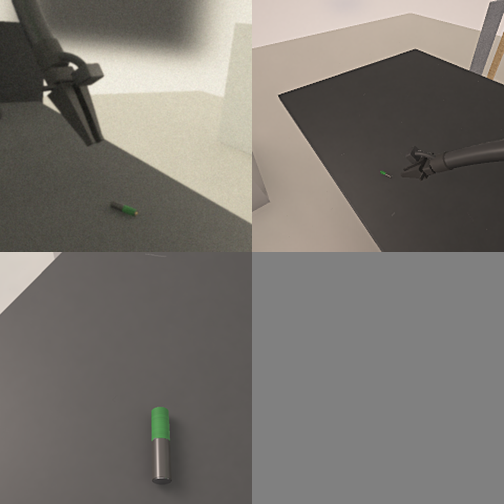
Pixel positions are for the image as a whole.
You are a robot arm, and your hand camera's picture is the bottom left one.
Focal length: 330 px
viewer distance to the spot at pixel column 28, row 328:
25.4 centimetres
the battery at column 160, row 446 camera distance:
18.0 centimetres
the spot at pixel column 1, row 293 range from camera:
165.6 centimetres
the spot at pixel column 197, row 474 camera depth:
18.0 centimetres
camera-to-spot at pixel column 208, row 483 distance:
17.7 centimetres
